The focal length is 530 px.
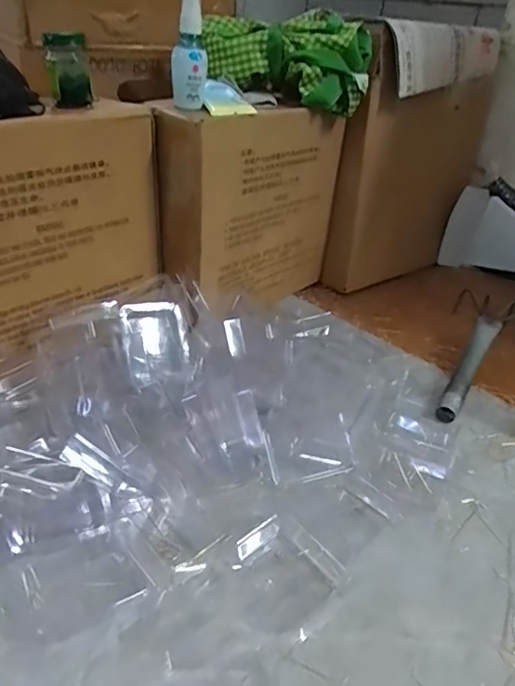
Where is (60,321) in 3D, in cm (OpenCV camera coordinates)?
(-21.8, -2.4, 58.6)

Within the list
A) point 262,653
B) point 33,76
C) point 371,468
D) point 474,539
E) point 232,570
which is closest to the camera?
point 262,653

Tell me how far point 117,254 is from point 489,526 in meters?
0.49

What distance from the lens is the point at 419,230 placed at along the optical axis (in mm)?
924

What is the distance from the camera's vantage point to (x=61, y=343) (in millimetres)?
581

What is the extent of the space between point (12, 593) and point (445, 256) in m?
0.90

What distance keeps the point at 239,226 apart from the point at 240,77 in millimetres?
202

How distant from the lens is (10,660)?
34.7 centimetres

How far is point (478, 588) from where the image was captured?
1.382ft

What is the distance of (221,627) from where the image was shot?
37.7cm

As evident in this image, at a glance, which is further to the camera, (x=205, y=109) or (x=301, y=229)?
(x=301, y=229)

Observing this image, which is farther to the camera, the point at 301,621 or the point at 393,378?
the point at 393,378

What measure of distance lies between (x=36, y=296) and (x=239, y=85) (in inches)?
15.33

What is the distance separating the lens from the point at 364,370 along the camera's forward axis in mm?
650

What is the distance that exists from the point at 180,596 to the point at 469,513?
0.892ft

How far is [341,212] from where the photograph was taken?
82.1 cm

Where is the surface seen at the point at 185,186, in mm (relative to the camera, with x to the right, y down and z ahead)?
(-85, -185, 623)

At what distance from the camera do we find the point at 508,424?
60.1 cm

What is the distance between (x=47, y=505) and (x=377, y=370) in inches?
15.82

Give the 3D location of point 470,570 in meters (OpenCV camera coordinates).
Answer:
(0.176, 0.188, 0.436)

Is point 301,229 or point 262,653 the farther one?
point 301,229

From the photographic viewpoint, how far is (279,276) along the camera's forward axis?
2.590 feet

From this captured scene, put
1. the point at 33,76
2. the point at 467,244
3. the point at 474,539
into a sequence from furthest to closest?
1. the point at 467,244
2. the point at 33,76
3. the point at 474,539
